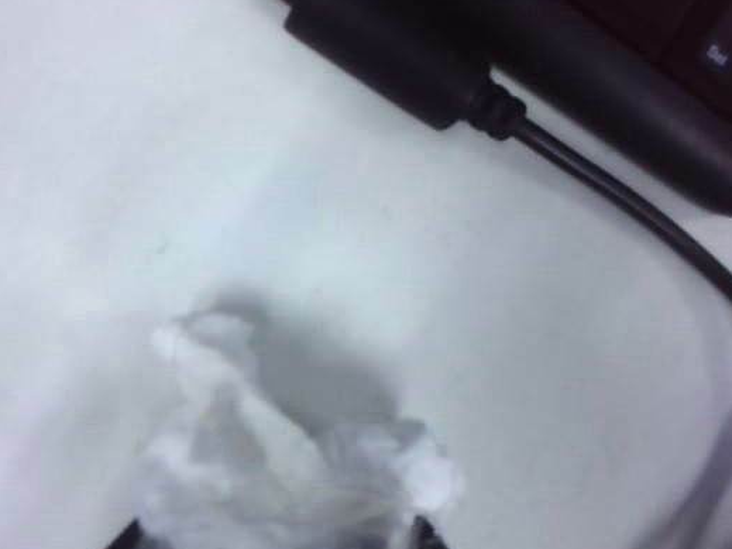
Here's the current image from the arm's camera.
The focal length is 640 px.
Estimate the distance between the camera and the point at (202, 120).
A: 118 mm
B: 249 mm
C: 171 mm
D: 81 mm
A
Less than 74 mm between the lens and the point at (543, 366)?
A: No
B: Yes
A
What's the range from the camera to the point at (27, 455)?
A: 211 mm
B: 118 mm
B
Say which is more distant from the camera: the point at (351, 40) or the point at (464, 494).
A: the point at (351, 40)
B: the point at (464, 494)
B
